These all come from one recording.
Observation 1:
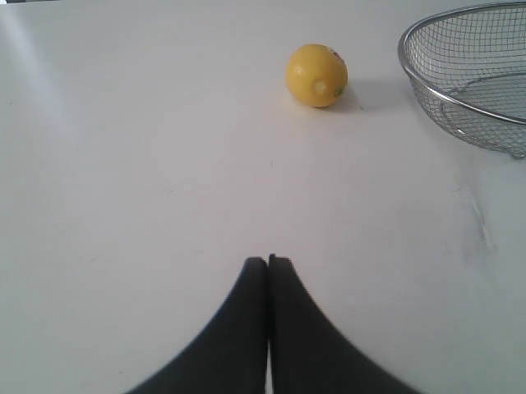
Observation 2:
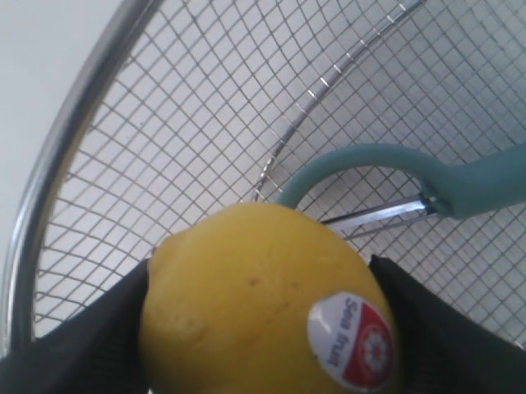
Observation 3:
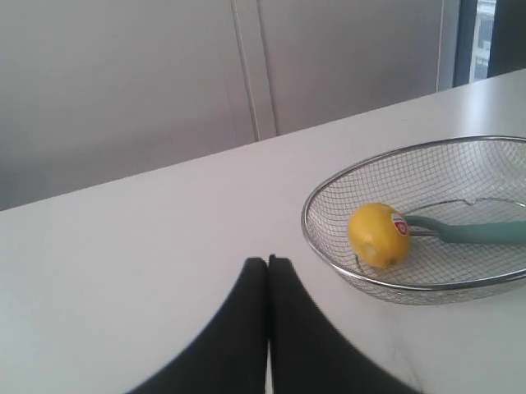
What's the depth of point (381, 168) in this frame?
0.482 meters
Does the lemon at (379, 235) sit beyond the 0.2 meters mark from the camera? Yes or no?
Yes
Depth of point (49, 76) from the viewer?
0.797 meters
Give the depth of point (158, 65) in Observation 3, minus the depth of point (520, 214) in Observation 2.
0.683 meters
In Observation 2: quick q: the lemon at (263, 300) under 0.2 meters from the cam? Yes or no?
Yes
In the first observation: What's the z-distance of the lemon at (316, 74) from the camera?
0.362 meters
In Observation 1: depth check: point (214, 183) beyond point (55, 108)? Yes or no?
No
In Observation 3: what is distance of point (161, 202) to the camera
0.593 meters
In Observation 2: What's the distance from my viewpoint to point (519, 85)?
0.154 meters
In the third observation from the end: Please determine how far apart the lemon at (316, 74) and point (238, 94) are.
0.104 meters
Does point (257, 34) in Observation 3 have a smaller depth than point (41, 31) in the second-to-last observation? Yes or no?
No
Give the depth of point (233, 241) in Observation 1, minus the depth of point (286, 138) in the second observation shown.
0.130 meters
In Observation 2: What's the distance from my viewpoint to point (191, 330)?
0.077 meters
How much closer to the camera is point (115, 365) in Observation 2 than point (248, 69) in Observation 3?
0.812 meters
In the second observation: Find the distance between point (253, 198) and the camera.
0.159 meters
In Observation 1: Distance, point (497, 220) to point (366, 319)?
0.132 meters
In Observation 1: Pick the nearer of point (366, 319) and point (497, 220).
Point (366, 319)
